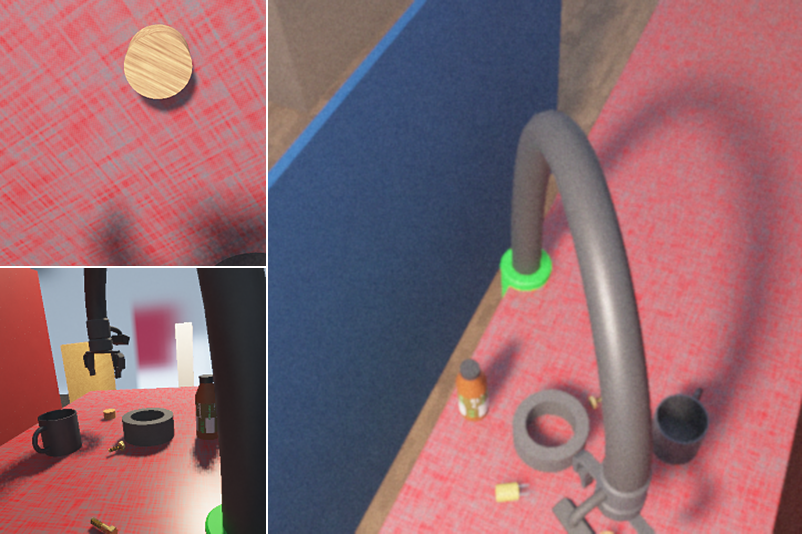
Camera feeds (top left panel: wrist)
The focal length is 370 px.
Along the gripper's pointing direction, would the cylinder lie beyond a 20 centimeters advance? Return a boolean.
false

